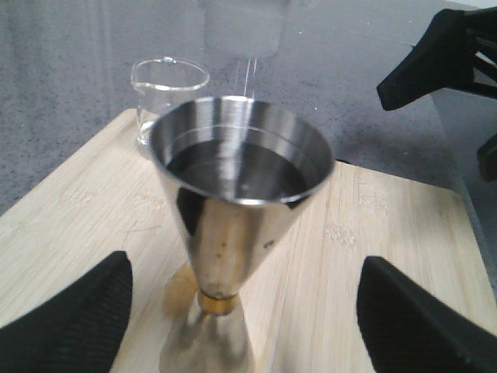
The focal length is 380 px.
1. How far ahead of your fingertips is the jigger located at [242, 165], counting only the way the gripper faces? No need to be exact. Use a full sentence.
Along where the gripper points, the separation between its tips and the jigger located at [242, 165] is 16 mm.
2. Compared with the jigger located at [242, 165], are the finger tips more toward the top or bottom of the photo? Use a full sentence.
The finger tips are closer to the bottom edge than the jigger located at [242, 165].
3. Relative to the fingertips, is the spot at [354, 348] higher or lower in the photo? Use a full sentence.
In the photo, the spot at [354, 348] appears lower than the fingertips.
